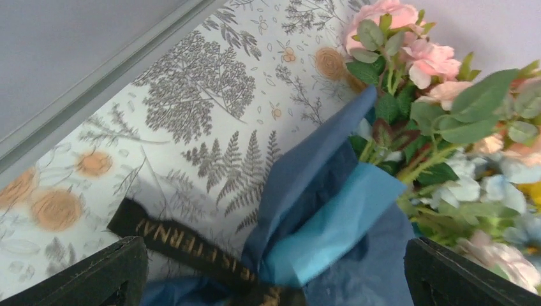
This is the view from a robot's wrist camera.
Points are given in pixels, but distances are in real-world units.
A straight line from pixel (x=228, y=275) to pixel (x=224, y=72) would be 176mm long.
Of pixel (x=39, y=71) and pixel (x=205, y=136), the more distant from the viewpoint is pixel (x=205, y=136).
The vector from pixel (x=39, y=71) to pixel (x=205, y=136) has a length of 121mm.
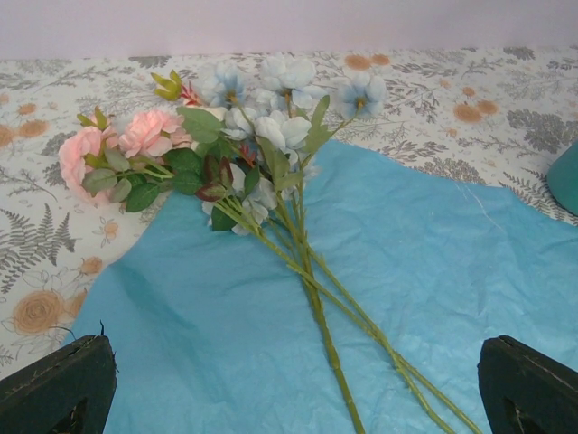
A straight line from pixel (x=116, y=270) to pixel (x=573, y=367) would be 422mm long.
Of pixel (x=116, y=270) and pixel (x=544, y=405), the more distant from the viewpoint is pixel (x=116, y=270).
The vector from pixel (x=514, y=183) to pixel (x=382, y=408) has a length of 330mm.
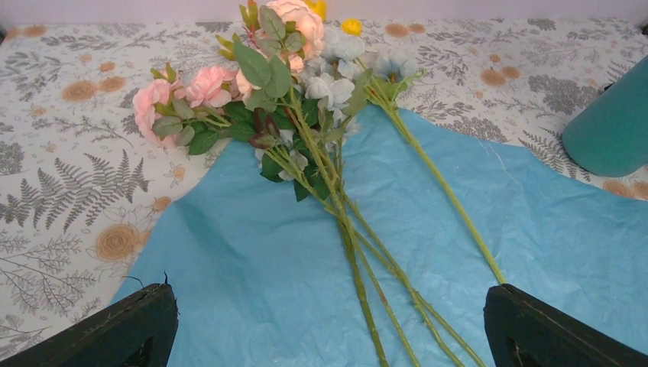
A straight line from pixel (x=47, y=308) to pixel (x=205, y=292) would be 145mm long.
Of pixel (x=613, y=28) and pixel (x=47, y=308), the more distant from the viewpoint is pixel (x=613, y=28).
The vector from pixel (x=218, y=254) to pixel (x=293, y=94) has a length of 189mm.
